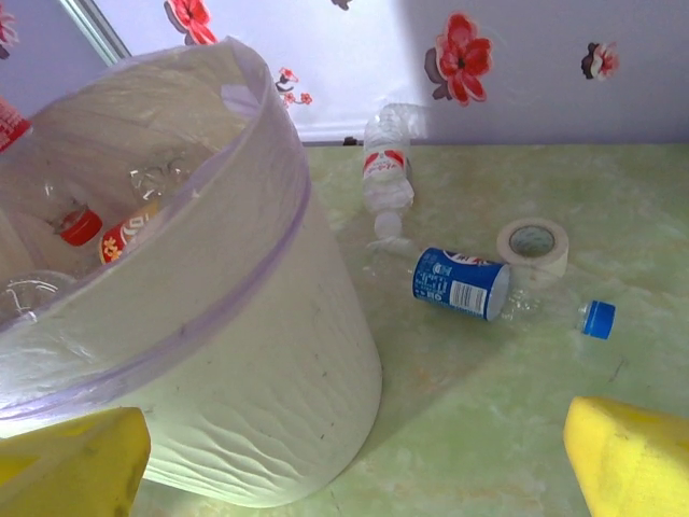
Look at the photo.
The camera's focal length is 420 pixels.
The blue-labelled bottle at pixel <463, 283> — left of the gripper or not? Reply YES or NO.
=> NO
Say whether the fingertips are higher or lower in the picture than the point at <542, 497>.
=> higher
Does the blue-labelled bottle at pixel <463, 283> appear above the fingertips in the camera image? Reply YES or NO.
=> YES
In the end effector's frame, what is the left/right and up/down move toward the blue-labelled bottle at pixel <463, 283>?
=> right: 10.5 centimetres, down: 11.0 centimetres
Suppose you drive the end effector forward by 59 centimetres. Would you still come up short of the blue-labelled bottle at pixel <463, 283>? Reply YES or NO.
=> NO
